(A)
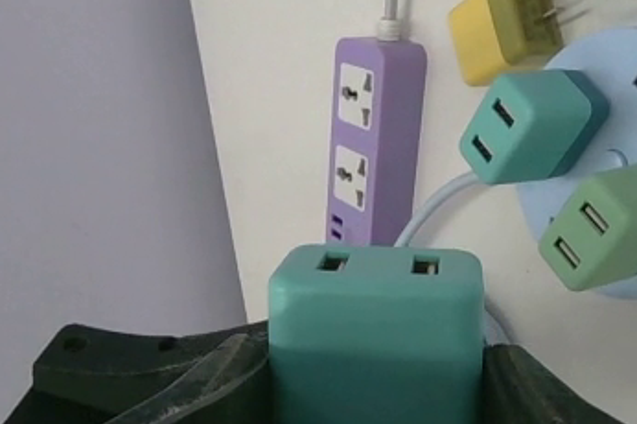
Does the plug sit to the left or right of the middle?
Right
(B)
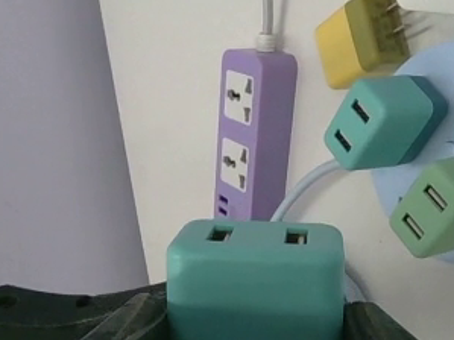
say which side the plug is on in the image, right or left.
Right
